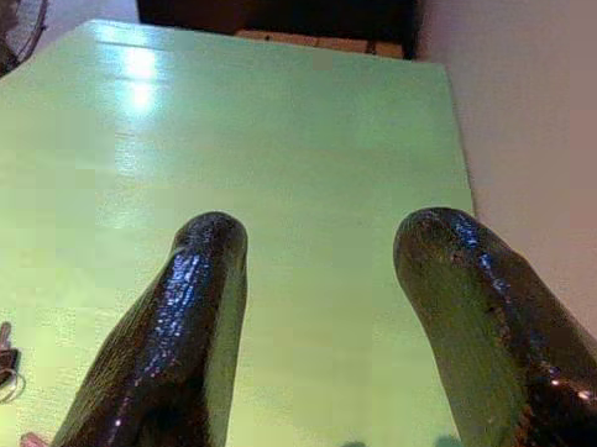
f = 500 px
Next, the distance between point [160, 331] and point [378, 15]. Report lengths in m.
Approximately 0.901m.
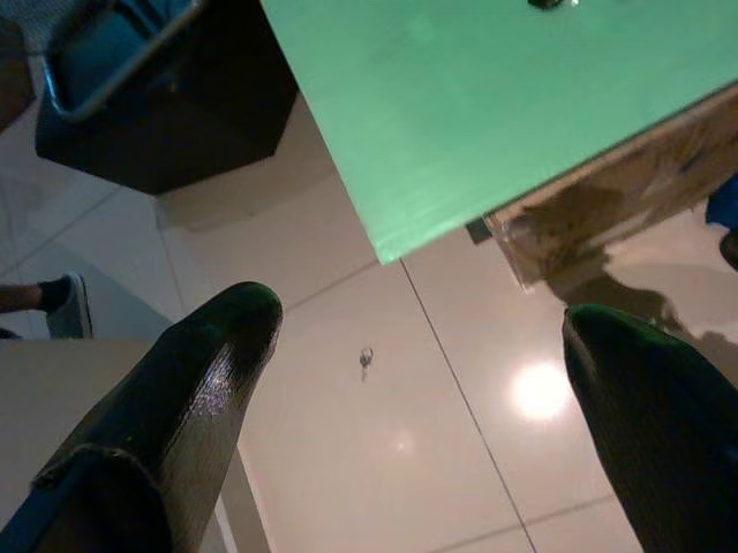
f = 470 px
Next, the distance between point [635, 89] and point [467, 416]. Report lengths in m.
Approximately 0.637m.
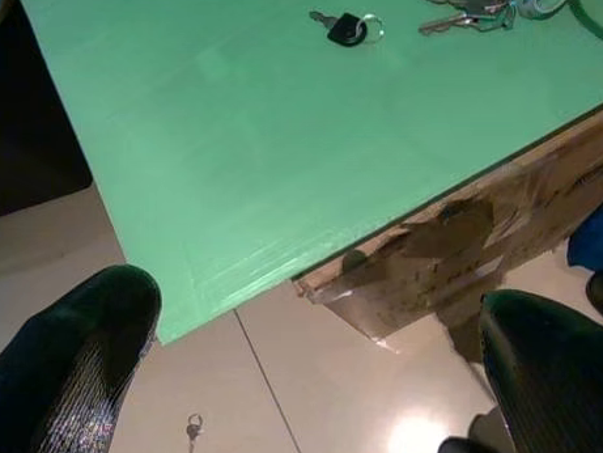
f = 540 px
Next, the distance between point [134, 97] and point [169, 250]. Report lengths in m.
Approximately 0.112m.
